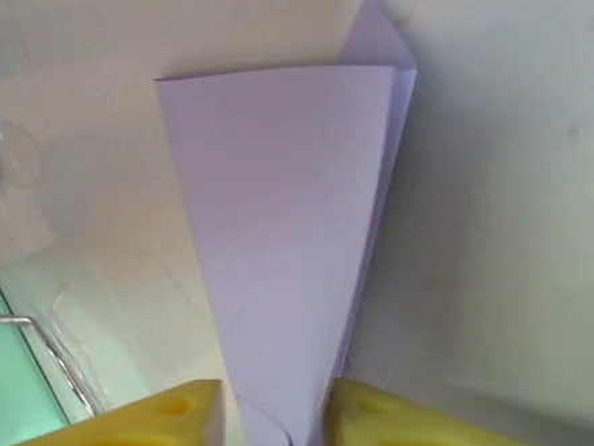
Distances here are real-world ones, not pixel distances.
| spatial distance the point at (366, 296) to the point at (494, 311) | 1.1 in |
| further back: the point at (366, 296) or the point at (200, 391) | the point at (366, 296) |
| the point at (556, 424) depth value | 3.6 in |
